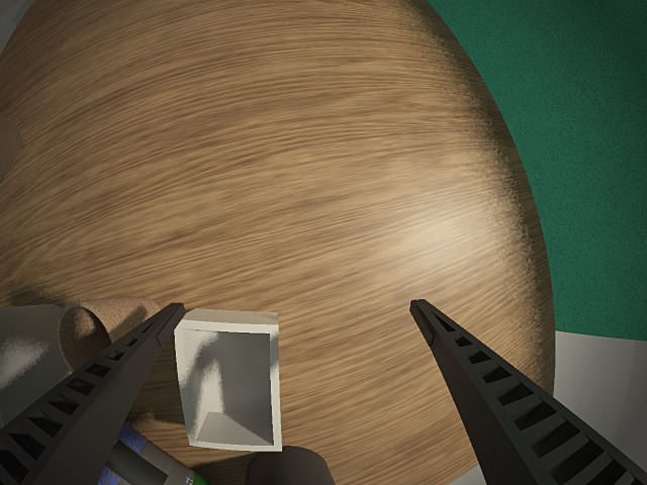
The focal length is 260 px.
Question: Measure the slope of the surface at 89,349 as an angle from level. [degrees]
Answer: 89

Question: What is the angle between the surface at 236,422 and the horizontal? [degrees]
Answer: 90

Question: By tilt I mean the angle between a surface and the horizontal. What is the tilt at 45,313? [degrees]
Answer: 89

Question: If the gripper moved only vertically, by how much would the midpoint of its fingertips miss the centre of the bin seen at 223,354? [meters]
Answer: 0.057

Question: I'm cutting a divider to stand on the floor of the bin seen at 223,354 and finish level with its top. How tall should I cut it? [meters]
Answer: 0.035

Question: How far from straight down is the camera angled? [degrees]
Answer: 13

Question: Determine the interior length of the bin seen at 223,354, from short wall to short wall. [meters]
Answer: 0.067

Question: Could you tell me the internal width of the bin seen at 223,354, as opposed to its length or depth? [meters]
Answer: 0.043

